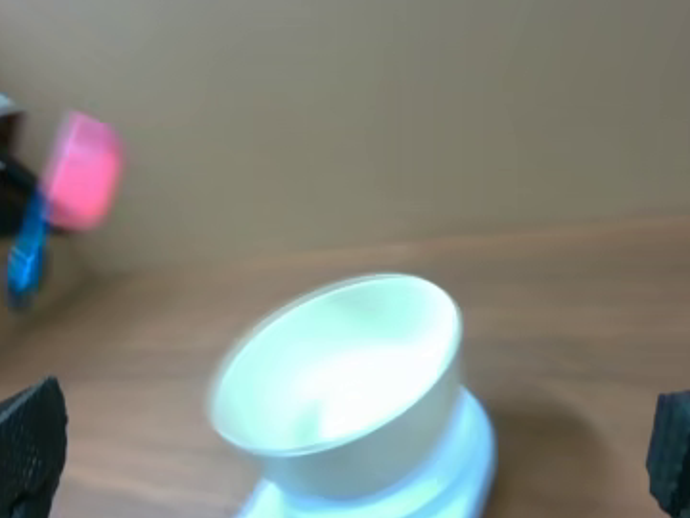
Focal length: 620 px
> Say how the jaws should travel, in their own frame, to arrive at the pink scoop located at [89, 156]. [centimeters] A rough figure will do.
left 18 centimeters, then down 7 centimeters, then forward 30 centimeters
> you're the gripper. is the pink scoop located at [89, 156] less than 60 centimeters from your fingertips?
yes
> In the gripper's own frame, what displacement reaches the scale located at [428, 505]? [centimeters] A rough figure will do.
right 3 centimeters, then down 24 centimeters, then forward 18 centimeters
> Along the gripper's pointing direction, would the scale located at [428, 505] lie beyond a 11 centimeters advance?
yes
